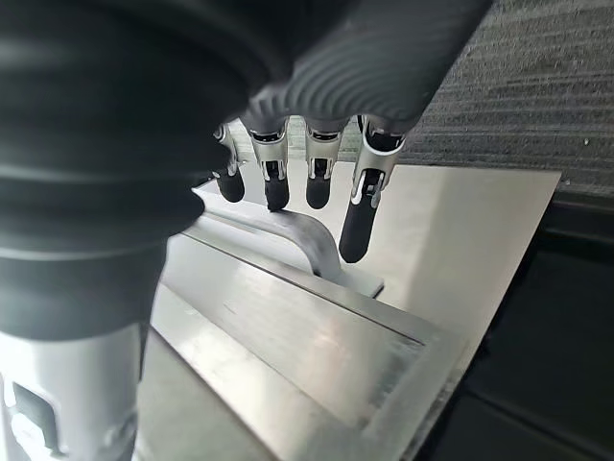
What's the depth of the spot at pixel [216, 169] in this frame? The camera is 6.3 cm from the spot at pixel [216, 169].
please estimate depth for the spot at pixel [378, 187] About 15.5 cm.
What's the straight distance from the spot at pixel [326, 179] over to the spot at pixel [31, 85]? Around 14.7 cm, point to point.
